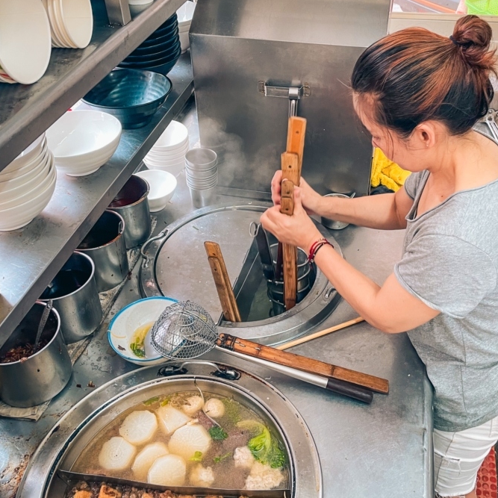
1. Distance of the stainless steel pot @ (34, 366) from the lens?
Maybe 123.4 centimetres.
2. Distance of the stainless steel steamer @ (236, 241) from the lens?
Maybe 168.2 centimetres.
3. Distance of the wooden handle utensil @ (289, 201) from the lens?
Maybe 135.7 centimetres.
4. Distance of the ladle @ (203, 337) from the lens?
Maybe 135.1 centimetres.
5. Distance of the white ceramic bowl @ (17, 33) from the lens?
Maybe 98.0 centimetres.
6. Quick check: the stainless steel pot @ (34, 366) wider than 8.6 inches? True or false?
false
